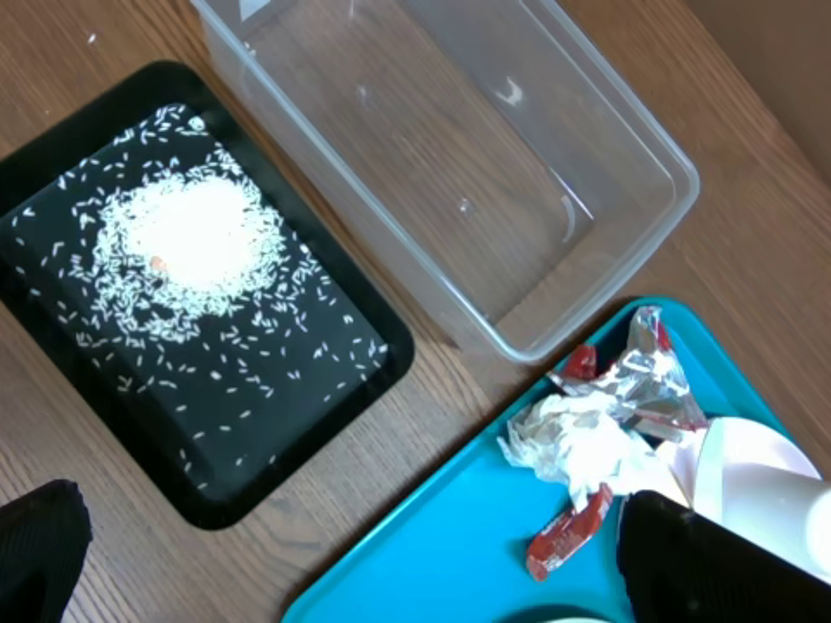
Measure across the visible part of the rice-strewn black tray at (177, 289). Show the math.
Actual span ≈ 20.1 cm
Opposite edges: (69, 380), (295, 191)
Span in the image = √((295 - 69)² + (380 - 191)²) = 295 px
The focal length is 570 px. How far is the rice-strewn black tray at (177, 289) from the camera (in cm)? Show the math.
Depth = focal length × actual span / span in the image = 570 × 20.1 / 295 = 38.8 cm
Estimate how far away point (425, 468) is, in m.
0.412
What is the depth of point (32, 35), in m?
0.404
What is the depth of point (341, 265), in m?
0.407
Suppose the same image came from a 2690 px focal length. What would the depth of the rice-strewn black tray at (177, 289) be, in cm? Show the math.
Depth = focal length × actual span / span in the image = 2690 × 20.1 / 295 = 183.3 cm
